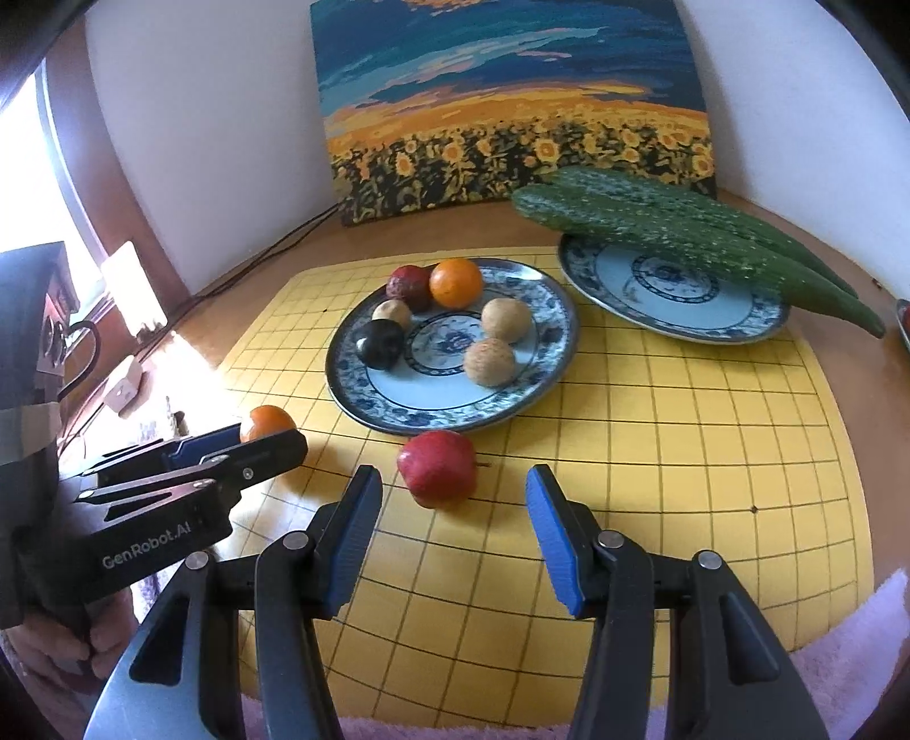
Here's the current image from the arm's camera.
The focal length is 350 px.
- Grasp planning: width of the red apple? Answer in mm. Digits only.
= 28
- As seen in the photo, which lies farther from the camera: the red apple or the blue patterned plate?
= blue patterned plate
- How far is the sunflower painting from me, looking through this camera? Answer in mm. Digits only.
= 291
